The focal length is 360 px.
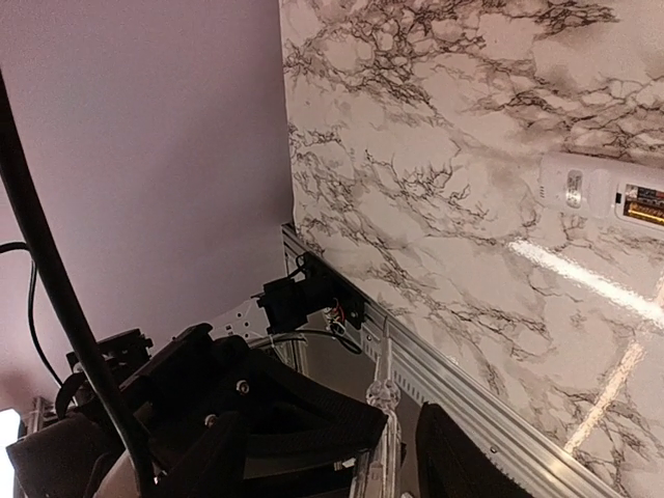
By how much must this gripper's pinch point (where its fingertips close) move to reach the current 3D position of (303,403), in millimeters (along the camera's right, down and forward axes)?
(-10, 6, 28)

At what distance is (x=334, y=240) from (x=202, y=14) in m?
0.490

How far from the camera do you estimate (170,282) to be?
715 millimetres

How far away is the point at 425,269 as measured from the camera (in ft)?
1.368

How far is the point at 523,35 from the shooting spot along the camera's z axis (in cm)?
21.9

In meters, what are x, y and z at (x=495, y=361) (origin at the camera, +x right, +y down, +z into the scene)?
(0.186, 0.125, 0.345)

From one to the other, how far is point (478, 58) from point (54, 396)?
3.431 ft

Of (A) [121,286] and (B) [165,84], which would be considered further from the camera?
(A) [121,286]

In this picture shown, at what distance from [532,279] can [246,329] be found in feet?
1.365

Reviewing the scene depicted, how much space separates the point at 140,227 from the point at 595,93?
719mm

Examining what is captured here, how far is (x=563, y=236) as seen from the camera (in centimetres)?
24.5

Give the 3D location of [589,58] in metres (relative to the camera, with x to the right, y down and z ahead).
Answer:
(0.188, -0.133, 0.179)

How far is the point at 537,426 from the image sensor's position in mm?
301

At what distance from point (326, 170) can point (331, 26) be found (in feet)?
0.743

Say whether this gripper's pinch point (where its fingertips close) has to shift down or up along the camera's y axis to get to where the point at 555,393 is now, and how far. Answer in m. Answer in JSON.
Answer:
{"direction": "down", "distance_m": 0.092}

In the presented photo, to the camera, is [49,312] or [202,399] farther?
[49,312]

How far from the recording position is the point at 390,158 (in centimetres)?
41.7

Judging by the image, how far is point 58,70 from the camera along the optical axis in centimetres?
45.4

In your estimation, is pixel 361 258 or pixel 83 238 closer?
pixel 361 258

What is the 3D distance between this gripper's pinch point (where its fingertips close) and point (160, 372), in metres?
0.085

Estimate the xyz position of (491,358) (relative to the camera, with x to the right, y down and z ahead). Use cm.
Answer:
(18.3, 12.3, 35.0)

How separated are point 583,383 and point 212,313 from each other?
2.424 ft

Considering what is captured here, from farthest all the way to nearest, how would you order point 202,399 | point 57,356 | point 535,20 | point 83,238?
point 57,356 > point 83,238 > point 535,20 > point 202,399

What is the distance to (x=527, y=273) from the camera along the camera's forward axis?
0.287 m

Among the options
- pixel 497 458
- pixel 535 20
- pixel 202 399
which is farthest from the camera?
pixel 497 458

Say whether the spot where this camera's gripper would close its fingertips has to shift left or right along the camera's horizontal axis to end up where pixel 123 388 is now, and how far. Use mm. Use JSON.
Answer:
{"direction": "left", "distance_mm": 83}

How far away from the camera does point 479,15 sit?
245 mm
